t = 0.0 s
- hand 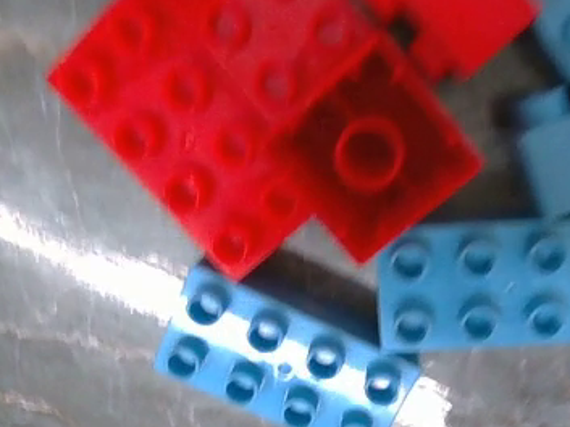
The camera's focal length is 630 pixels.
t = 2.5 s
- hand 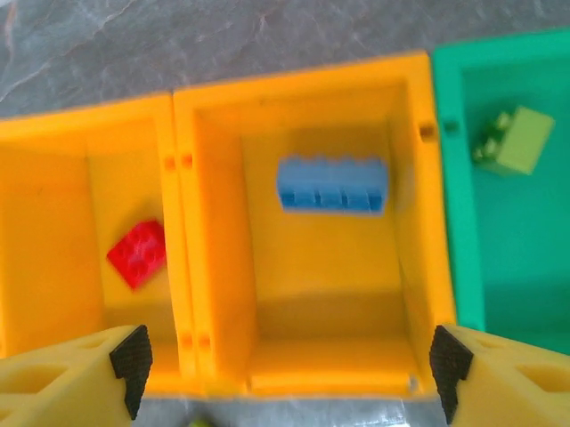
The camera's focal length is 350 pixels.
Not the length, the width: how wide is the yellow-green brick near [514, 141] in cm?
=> About 2.0 centimeters.
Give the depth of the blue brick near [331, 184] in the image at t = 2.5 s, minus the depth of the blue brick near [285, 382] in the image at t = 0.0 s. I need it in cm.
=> 3.2 centimeters.
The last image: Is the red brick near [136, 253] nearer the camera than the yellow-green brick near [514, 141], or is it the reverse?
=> The yellow-green brick.
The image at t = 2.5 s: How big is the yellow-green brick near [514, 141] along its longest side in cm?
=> About 3.3 centimeters.
